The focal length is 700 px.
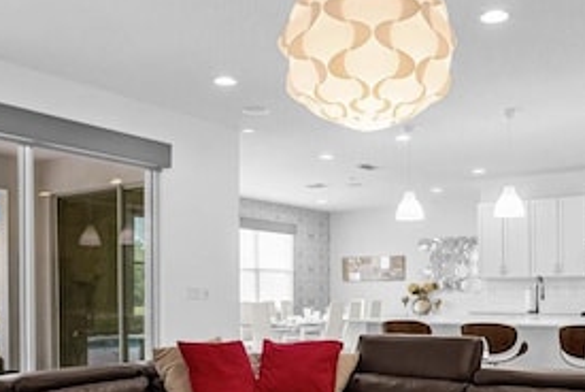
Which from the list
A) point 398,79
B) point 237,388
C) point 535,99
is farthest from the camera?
point 535,99

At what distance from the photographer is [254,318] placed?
29.9 feet

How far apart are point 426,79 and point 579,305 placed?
699cm

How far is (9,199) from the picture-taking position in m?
5.28

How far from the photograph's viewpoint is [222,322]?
21.0ft

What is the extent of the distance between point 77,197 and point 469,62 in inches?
126

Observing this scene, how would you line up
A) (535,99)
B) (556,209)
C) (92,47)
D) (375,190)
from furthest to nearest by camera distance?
1. (375,190)
2. (556,209)
3. (535,99)
4. (92,47)

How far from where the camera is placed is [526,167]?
860cm

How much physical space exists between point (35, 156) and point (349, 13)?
12.2ft

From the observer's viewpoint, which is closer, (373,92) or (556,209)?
(373,92)

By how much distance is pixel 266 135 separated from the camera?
7027 mm

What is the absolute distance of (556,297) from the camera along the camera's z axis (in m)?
8.73

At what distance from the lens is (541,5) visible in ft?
12.9

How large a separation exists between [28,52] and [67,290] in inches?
71.3

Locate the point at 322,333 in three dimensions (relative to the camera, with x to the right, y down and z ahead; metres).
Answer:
(0.44, 2.01, 9.99)

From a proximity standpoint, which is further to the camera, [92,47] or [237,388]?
[92,47]

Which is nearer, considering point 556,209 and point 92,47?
point 92,47

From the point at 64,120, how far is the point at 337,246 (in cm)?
753

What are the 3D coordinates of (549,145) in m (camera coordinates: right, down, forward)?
(2.73, -0.51, 7.37)

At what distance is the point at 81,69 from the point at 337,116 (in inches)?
120

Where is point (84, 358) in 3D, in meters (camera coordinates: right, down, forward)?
(-1.67, 1.33, 5.65)

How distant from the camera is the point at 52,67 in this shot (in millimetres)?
5196

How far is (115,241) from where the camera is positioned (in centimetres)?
602
